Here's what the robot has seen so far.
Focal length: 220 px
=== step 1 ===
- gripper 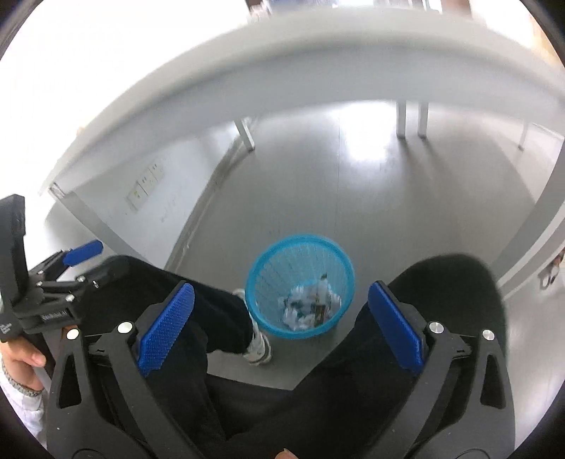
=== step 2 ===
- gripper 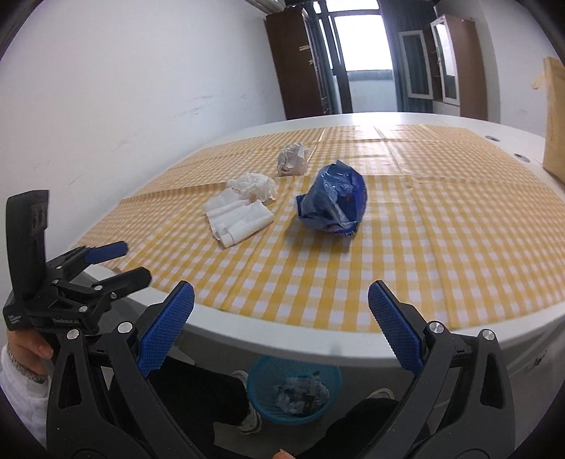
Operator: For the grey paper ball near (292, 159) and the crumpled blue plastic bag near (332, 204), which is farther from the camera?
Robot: grey paper ball
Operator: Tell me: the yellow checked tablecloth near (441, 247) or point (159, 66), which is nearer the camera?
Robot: yellow checked tablecloth near (441, 247)
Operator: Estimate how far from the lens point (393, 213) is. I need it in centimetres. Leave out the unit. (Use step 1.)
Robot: 81.0
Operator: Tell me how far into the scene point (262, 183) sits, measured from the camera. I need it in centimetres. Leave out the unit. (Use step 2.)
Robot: 32.7
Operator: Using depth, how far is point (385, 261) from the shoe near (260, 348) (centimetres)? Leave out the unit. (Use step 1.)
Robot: 51.6
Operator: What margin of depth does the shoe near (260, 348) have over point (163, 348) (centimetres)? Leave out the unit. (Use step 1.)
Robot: 51.6
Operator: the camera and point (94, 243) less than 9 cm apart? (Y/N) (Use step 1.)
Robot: N
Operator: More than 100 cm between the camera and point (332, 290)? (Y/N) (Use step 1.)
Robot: N
